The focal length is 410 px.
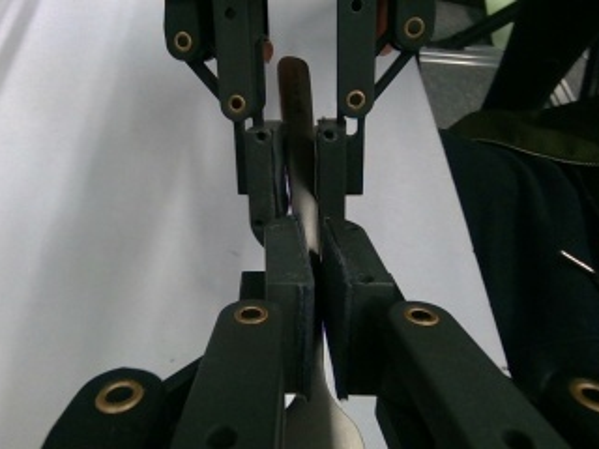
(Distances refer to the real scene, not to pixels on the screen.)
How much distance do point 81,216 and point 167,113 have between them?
69 mm

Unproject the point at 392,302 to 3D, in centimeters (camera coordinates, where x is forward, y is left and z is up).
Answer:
(7.6, -1.7, -1.4)

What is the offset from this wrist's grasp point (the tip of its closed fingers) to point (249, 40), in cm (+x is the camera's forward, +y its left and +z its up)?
(0.6, 1.8, 6.2)

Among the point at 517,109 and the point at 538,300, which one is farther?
the point at 517,109

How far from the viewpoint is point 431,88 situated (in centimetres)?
121.6

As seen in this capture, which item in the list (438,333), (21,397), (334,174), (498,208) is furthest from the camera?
(498,208)

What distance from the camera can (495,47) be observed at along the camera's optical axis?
1347mm

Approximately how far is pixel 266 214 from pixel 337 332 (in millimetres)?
43

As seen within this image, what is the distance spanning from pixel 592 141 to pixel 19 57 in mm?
418

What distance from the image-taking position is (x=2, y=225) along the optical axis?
0.538 feet

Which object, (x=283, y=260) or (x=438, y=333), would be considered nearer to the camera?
(x=438, y=333)

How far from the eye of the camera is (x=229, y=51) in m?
0.12

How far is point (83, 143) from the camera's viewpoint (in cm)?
18.9

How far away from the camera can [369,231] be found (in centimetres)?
18.8

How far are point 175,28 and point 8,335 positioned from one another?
12.6 cm

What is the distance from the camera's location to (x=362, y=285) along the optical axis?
0.247 feet

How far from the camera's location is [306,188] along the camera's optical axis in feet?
0.36

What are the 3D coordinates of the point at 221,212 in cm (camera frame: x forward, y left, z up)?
(18.3, 3.5, 0.5)

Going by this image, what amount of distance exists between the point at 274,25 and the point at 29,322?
0.21 m

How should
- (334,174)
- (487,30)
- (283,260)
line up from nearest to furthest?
(283,260) → (334,174) → (487,30)

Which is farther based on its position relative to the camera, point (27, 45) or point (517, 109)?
point (517, 109)

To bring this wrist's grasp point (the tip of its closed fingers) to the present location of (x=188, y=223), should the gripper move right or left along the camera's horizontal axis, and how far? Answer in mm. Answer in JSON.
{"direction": "left", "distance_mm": 52}

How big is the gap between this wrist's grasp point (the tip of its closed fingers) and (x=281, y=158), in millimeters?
28

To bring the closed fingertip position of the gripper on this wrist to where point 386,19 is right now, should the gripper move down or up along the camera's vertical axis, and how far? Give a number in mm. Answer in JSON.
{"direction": "up", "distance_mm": 66}

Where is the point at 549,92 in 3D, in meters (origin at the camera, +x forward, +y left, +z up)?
(0.437, -0.260, 0.137)

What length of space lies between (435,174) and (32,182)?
19.2cm

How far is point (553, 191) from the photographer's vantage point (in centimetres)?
31.7
